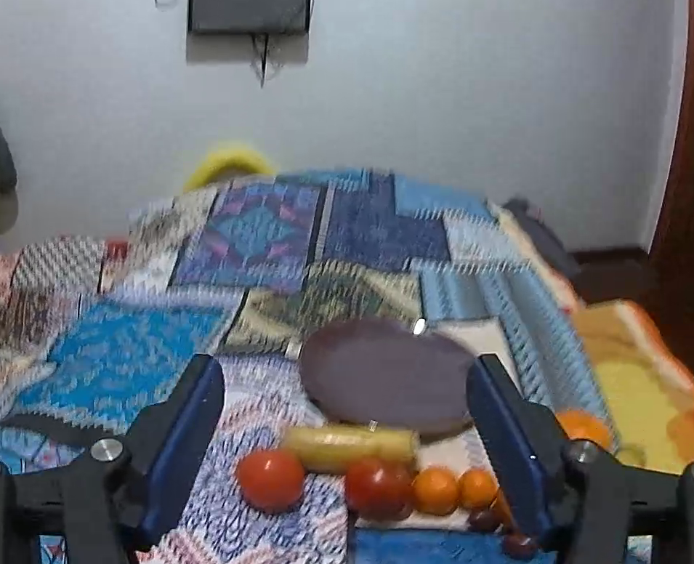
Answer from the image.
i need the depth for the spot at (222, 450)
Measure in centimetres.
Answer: About 34.1 cm.
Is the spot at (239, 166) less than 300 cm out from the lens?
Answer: Yes
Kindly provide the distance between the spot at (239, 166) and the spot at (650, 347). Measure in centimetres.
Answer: Best guess: 137.1 cm.
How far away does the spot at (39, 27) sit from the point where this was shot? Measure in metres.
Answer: The camera is 1.093 m from the spot at (39, 27).
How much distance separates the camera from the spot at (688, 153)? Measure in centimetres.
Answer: 170.1 cm, roughly.
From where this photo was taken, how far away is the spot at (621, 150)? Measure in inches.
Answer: Roughly 72.7 in.
